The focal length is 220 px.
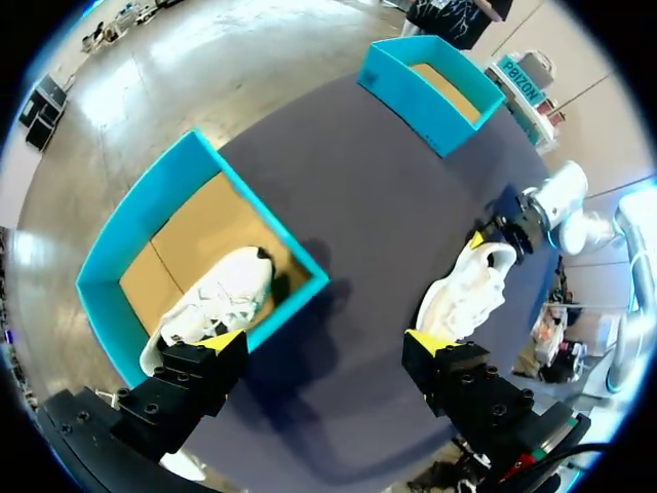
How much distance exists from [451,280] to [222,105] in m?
1.731

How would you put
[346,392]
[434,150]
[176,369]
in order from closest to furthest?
[176,369]
[346,392]
[434,150]

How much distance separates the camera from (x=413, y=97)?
36.4cm

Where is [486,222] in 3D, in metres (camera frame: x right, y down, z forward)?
(0.410, -0.075, 0.447)

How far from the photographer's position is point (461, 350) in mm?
72

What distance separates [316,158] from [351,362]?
15.84 inches

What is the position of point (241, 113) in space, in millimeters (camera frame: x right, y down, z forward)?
(-594, -963, 1207)

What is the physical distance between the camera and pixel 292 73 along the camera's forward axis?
1.298 m

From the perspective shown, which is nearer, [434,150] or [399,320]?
[399,320]

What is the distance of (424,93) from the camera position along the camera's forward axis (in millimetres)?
334

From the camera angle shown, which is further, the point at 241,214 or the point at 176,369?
the point at 241,214

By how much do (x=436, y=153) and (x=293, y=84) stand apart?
1430 mm

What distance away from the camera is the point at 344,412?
361 millimetres

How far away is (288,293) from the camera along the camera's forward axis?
36.8cm

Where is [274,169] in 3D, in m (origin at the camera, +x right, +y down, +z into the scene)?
(-0.102, -0.158, 0.393)

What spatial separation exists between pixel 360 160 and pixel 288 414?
544mm

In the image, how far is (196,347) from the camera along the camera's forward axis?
0.077 m

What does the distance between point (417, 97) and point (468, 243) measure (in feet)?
1.147

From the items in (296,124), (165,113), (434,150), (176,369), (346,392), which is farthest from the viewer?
(165,113)

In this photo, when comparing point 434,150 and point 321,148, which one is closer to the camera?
point 321,148

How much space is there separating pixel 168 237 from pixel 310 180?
30.7 cm

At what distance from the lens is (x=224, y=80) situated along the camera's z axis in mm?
1219

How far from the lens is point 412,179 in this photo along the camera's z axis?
0.427 meters
